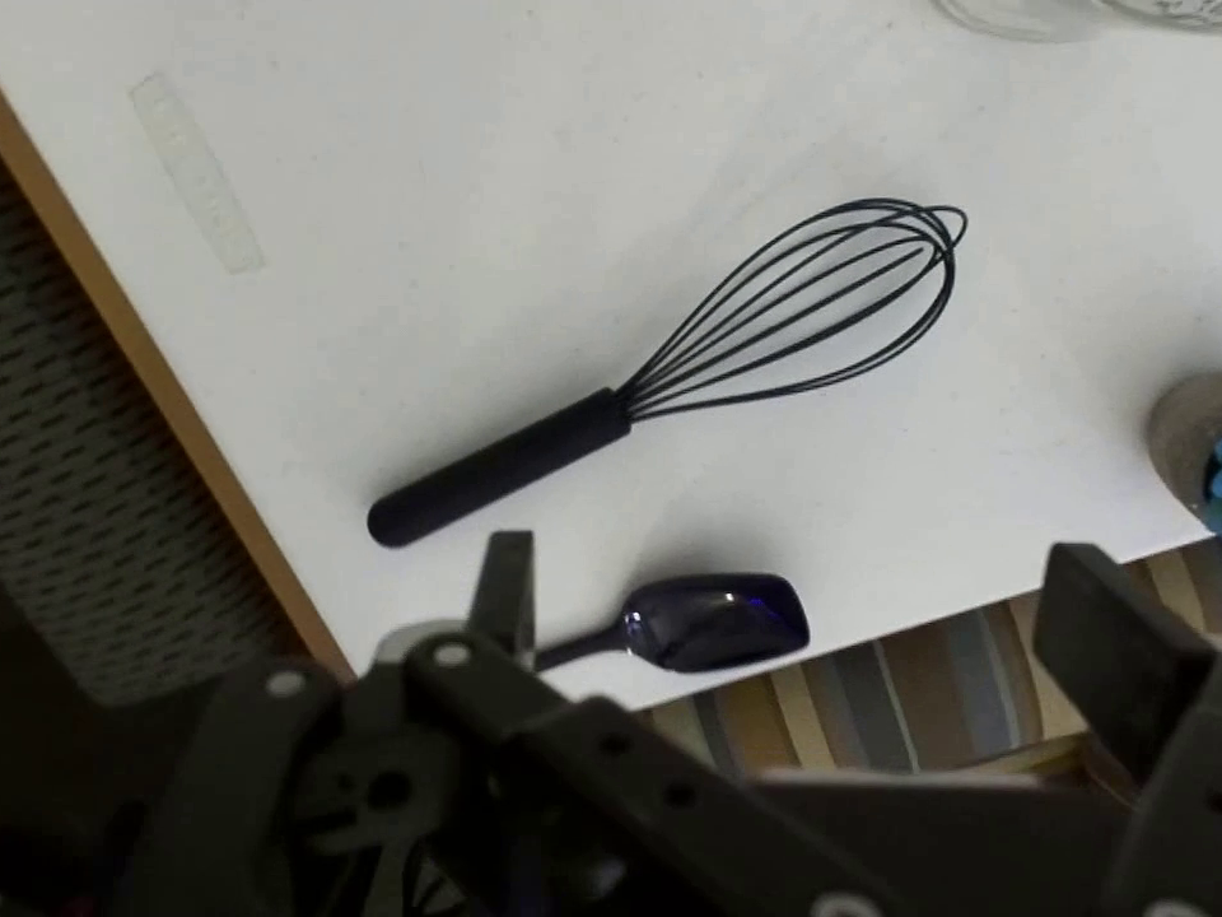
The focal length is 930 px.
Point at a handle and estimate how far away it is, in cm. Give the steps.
Position in the image: (586, 424)
Edges: (371, 532), (626, 406)
Apparent size = √((626 - 371)² + (532 - 406)²) = 284 px
True size ≈ 12.4 cm
Distance from the camera = focal length · true size / apparent size = 930 · 12.4 / 284 = 40.6 cm
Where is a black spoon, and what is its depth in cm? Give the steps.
Position in the image: (699, 622)
Edges: (666, 579), (673, 671)
Apparent size = √((673 - 666)² + (671 - 579)²) = 92 px
True size ≈ 4.4 cm
Distance from the camera = focal length · true size / apparent size = 930 · 4.4 / 92 = 44.5 cm
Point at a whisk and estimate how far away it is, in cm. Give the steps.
Position in the image: (868, 250)
Edges: (370, 529), (965, 231)
Apparent size = √((965 - 370)² + (529 - 231)²) = 665 px
True size ≈ 27.4 cm
Distance from the camera = focal length · true size / apparent size = 930 · 27.4 / 665 = 38.3 cm
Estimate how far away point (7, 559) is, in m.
0.50
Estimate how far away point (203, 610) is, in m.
0.52
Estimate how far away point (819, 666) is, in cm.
51.5
